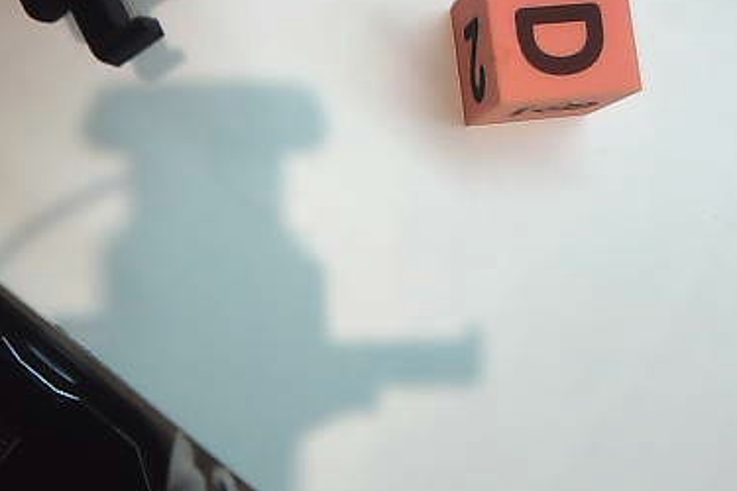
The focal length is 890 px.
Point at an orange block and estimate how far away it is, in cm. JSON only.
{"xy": [545, 40], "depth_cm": 31.8}
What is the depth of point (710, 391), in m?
0.358
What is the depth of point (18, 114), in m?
0.355
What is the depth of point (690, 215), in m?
0.366
